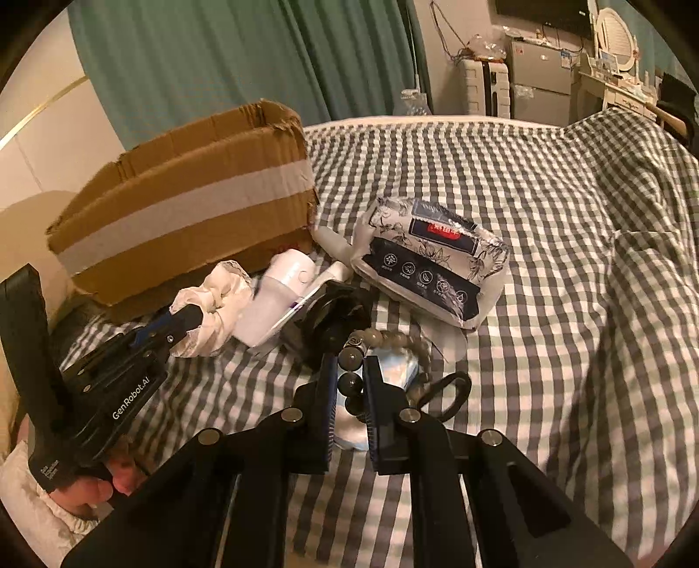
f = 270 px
depth reading for the floral tissue pack: 196mm.
object width the floral tissue pack: 76mm.
which nearer the checkered bed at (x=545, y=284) vs the blue face mask: The blue face mask.
